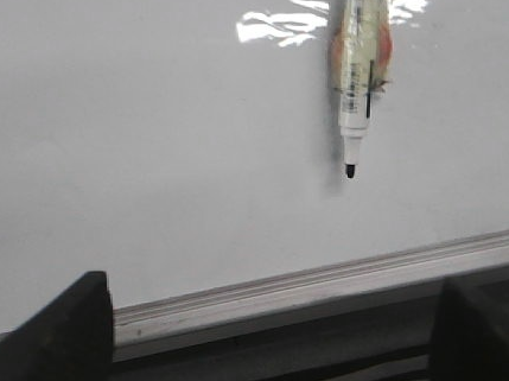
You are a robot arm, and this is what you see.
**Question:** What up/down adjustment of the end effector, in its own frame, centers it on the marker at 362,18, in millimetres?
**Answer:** up: 34 millimetres

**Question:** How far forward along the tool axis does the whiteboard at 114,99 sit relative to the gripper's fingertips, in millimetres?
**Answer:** about 178 millimetres

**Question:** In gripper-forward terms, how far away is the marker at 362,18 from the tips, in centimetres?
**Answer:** about 17.2 centimetres

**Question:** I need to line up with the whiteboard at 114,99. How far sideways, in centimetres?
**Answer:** left: 7.5 centimetres

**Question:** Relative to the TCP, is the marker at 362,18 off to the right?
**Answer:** yes

